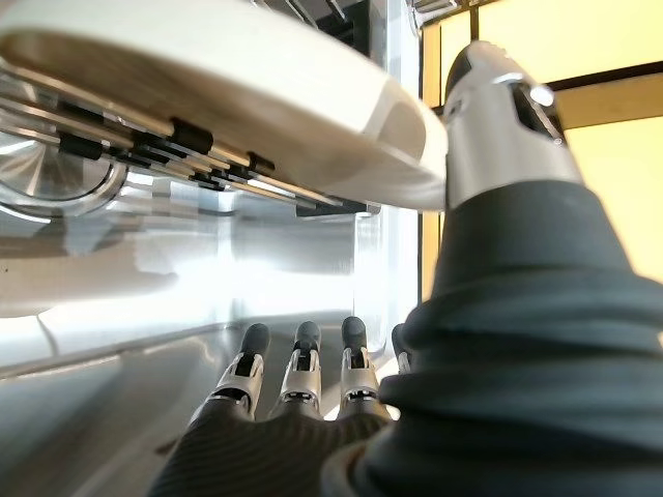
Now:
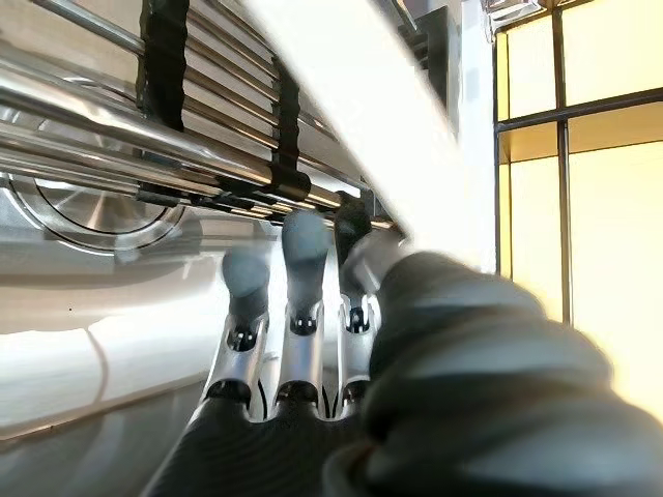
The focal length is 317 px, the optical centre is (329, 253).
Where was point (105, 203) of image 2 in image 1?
[43, 170]
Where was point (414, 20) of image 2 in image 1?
[342, 9]
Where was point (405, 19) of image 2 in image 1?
[333, 8]
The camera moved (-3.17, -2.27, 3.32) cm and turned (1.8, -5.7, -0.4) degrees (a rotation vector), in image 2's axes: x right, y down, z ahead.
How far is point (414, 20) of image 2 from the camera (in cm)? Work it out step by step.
Same point in image 1: (342, 9)
Lens distortion: small
Without the rotation = (342, 9) rotated by (-1.8, 5.7, 0.4) degrees = (375, 23)
Disparity in x = 375 - 414 = -39 px
Pixels from centre = 375 - 329 = 46 px
Depth = (focal length × move right - pixels from centre × move ahead) / disparity = (317 × (-3.17) - 46 × 3.32) / (-39) = (-1004.89 - 152.72) / (-39) = -1157.61 / (-39) = 29.7 cm
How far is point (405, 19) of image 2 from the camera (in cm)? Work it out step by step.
Same point in image 1: (333, 8)
Lens distortion: small
Without the rotation = (333, 8) rotated by (-1.8, 5.7, 0.4) degrees = (366, 22)
Disparity in x = 366 - 405 = -39 px
Pixels from centre = 366 - 329 = 37 px
Depth = (focal length × move right - pixels from centre × move ahead) / disparity = (317 × (-3.17) - 37 × 3.32) / (-39) = (-1004.89 - 122.84) / (-39) = -1127.73 / (-39) = 28.9 cm
